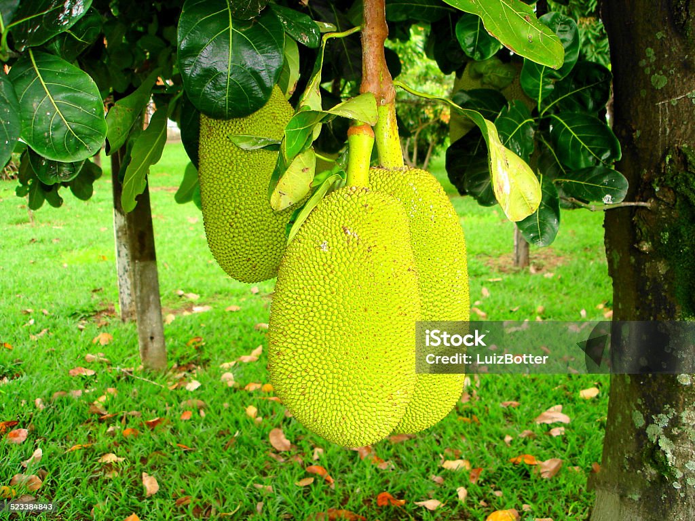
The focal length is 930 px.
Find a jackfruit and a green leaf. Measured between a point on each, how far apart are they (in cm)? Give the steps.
Jackfruit: at (431, 277), depth ≈ 132.7 cm
Green leaf: at (58, 108), depth ≈ 119.1 cm
Difference across the image ≈ 53.6 cm
Depth difference = 132.7 - 119.1 = 13.6 cm
Total distance = √(difference across the image² + depth difference²) = √(53.6² + 13.6²) = 55.3 cm
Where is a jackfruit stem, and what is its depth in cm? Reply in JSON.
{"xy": [359, 154], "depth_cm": 129.3}
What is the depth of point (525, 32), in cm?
125.1
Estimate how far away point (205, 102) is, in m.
1.26
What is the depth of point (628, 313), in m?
1.77
